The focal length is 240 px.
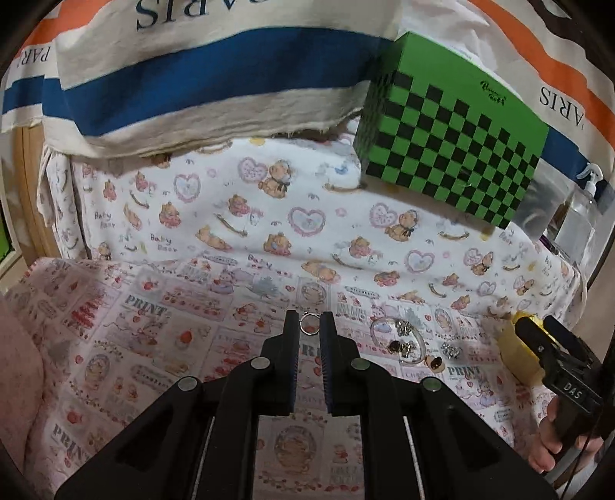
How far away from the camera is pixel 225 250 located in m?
0.27

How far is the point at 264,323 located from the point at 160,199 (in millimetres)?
180

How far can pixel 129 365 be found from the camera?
13.9cm

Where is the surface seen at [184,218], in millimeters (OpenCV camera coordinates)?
(-137, -43, 239)

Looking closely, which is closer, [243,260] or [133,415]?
[133,415]

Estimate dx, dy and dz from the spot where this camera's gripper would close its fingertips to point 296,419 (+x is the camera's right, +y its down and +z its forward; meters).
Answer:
(-0.007, 0.083, 0.010)

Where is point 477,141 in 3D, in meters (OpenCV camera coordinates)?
(0.145, -0.098, 0.143)

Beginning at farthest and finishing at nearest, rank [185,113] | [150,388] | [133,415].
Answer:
[185,113]
[150,388]
[133,415]

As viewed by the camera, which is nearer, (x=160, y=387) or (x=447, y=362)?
(x=160, y=387)

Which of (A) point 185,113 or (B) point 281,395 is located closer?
(B) point 281,395

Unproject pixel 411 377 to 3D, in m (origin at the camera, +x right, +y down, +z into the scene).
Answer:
(0.102, 0.116, 0.189)

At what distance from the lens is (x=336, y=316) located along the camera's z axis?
0.23 meters

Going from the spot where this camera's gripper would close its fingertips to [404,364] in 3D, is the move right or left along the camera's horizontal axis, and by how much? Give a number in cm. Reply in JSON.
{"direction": "right", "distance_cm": 9.7}

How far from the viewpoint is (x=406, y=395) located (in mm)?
63

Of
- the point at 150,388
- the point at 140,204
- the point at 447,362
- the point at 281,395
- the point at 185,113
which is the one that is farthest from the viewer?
the point at 140,204

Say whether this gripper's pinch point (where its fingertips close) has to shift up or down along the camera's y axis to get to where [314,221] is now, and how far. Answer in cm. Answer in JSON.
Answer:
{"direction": "up", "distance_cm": 6.9}

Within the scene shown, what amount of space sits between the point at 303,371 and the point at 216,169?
0.20m

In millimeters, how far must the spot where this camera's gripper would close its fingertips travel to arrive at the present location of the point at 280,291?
123

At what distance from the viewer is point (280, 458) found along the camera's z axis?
0.377 ft

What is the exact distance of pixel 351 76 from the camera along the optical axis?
7.26 inches

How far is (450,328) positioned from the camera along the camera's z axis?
0.25m

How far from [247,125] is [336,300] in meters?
0.20

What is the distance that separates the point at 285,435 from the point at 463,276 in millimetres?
265

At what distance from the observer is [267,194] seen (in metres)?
0.22

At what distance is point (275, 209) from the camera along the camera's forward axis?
0.751ft

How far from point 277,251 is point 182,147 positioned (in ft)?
0.49

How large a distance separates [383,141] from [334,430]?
8.72 inches
